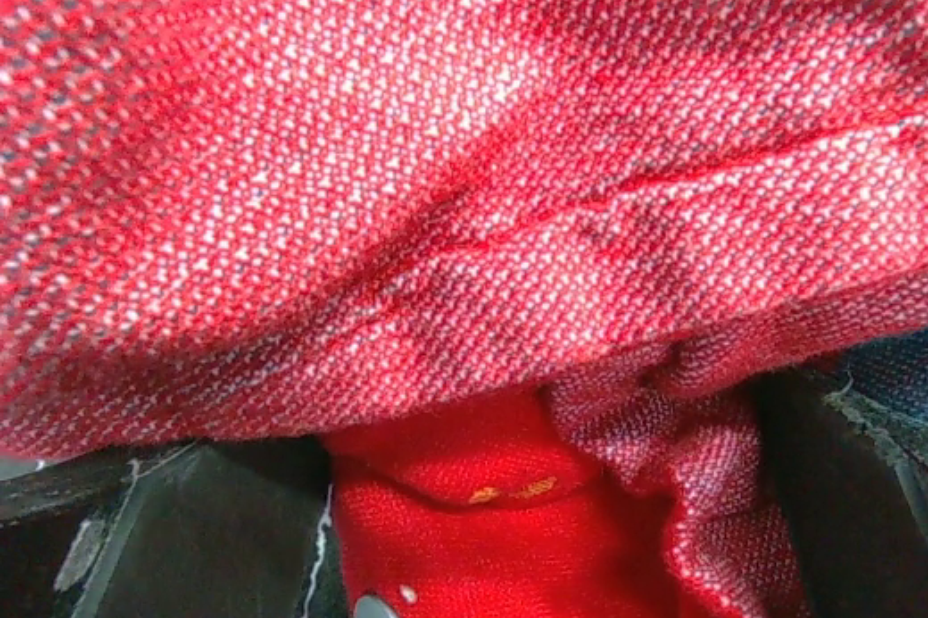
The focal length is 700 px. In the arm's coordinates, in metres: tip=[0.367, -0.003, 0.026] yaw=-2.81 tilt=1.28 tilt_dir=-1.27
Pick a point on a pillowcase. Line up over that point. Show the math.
Pillowcase: at (536, 567)
Spot straight below the gripper: (549, 374)
Gap right in the picture ≈ -0.003 m
Gap up in the picture ≈ -0.039 m
Picture right, in the arm's axes = (cos(yaw), sin(yaw)) = (cos(-2.81), sin(-2.81)) = (-0.946, -0.326)
Picture up, in the arm's axes = (-sin(yaw), cos(yaw)) = (0.326, -0.946)
Move = gap right × picture right + gap up × picture up = -0.003 × (-0.946, -0.326) + (-0.039) × (0.326, -0.946) = (-0.010, 0.038) m
New position = tip + move = (0.367, -0.003) + (-0.010, 0.038) = (0.357, 0.035) m
Length of the move = √((-0.010)² + 0.038²) = 0.039 m
Lined up already (within 0.02 m)? 0.039 ≥ 0.02, so no
